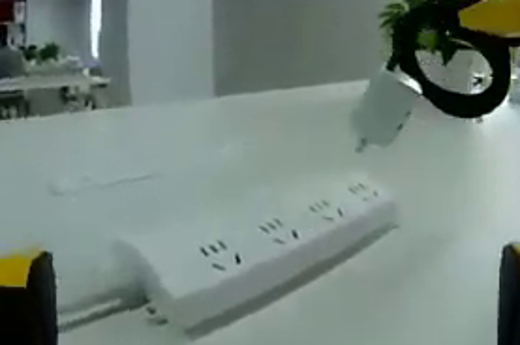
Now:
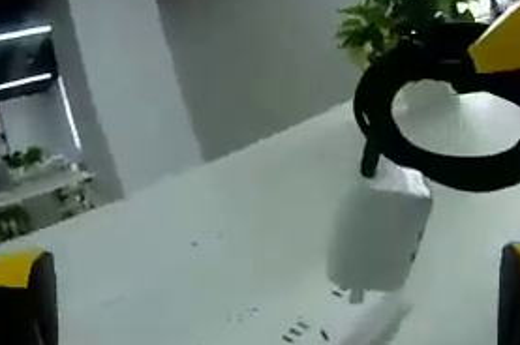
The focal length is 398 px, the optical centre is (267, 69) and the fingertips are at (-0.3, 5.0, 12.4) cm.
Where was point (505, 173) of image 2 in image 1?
[475, 107]
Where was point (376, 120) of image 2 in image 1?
[403, 49]
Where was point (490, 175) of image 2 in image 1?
[466, 106]
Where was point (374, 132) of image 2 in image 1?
[399, 52]
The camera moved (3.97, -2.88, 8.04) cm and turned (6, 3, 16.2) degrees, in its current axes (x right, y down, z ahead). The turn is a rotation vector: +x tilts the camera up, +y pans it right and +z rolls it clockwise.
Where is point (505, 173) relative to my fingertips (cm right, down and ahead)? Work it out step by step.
Match in image 1: (475, 107)
Lens distortion: too large to triangulate
Depth ~ 13.9 cm
Right of the camera ~ 9.8 cm
Down from the camera ~ 4.3 cm
From the fingertips = (right, down, depth) - fingertips = (9.8, 4.3, 13.9) - (-0.3, 5.0, 12.4) = (10.1, -0.7, 1.5) cm
Between the fingers? no
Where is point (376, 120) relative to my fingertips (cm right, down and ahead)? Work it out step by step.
Match in image 1: (403, 49)
Lens distortion: too large to triangulate
Depth ~ 15.8 cm
Right of the camera = (x - centre x) * depth / focal length = (376 - 267) * 15.8 / 398 = 4.3 cm
Down from the camera = (y - centre y) * depth / focal length = (120 - 69) * 15.8 / 398 = 2.0 cm
From the fingertips = (right, down, depth) - fingertips = (4.3, 2.0, 15.8) - (-0.3, 5.0, 12.4) = (4.6, -3.0, 3.4) cm
Between the fingers? no
